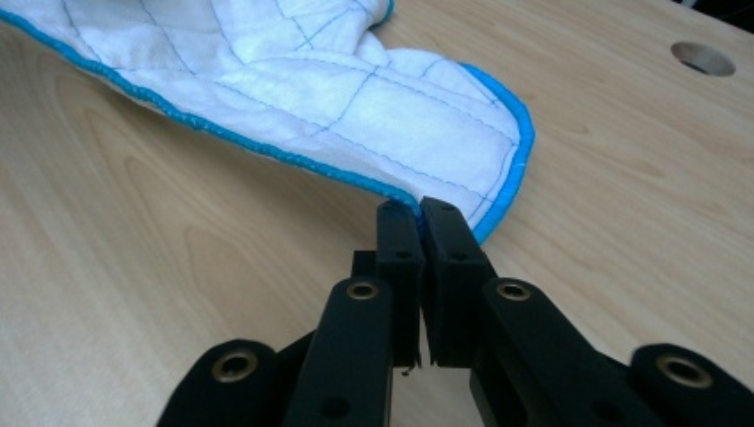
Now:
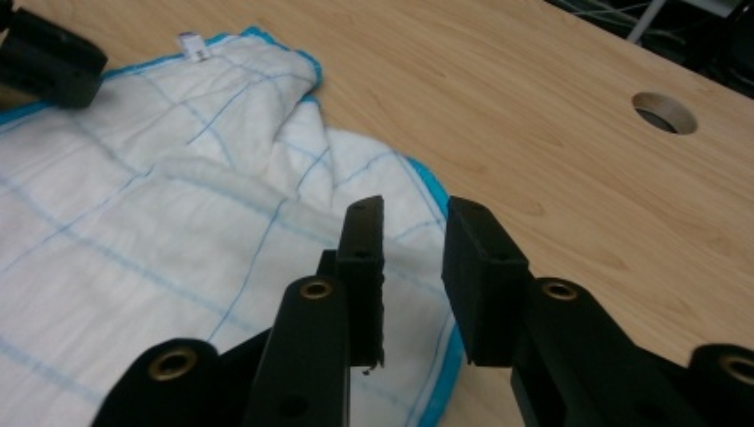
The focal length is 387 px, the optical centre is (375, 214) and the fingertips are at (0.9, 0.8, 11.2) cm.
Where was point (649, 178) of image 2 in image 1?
[686, 110]
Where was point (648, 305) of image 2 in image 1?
[682, 203]
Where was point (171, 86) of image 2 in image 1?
[286, 3]
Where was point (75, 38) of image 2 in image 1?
out of view
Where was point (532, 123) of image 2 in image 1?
[576, 64]
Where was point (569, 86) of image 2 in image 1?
[611, 36]
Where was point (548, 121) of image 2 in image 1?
[591, 63]
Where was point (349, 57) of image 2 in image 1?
[407, 5]
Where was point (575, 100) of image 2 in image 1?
[616, 47]
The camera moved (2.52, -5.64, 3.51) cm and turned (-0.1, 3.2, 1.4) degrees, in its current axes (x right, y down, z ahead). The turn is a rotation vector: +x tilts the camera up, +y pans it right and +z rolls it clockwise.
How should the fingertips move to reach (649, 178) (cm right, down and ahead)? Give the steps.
In image 1: (686, 110)
Lens distortion: small
Corrected for the turn = (686, 110) rotated by (0.1, -3.2, -1.4) degrees = (650, 107)
Shift in y = 107 - 178 = -71 px
Pixels from centre = 107 - 214 = -107 px
Depth = (focal length * move down - pixels from centre * move ahead) / shift = (387 * (-5.64) - (-107) * 3.51) / (-71) = (-2182.68 - (-375.57)) / (-71) = -1807.11 / (-71) = 25.5 cm
Right of the camera ~ 18.3 cm
Down from the camera ~ -2.4 cm
Offset = (right, down, depth) - fingertips = (18.3, -2.4, 25.5) - (0.9, 0.8, 11.2) = (17.4, -3.2, 14.3) cm
Would closing now pinch that exact spot? no
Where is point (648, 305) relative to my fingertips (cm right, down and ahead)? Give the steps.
In image 1: (682, 203)
Lens distortion: small
Corrected for the turn = (682, 203) rotated by (0.1, -3.2, -1.4) degrees = (648, 196)
Shift in y = 196 - 305 = -109 px
Pixels from centre = 196 - 214 = -18 px
Depth = (focal length * move down - pixels from centre * move ahead) / shift = (387 * (-5.64) - (-18) * 3.51) / (-109) = (-2182.68 - (-63.18)) / (-109) = -2119.5 / (-109) = 19.4 cm
Right of the camera = (x - centre x) * depth / focal length = (648 - 375) * 19.4 / 387 = 13.7 cm
Down from the camera = (y - centre y) * depth / focal length = (305 - 214) * 19.4 / 387 = 4.6 cm
Offset = (right, down, depth) - fingertips = (13.7, 4.6, 19.4) - (0.9, 0.8, 11.2) = (12.8, 3.8, 8.2) cm
Would closing now pinch that exact spot? no
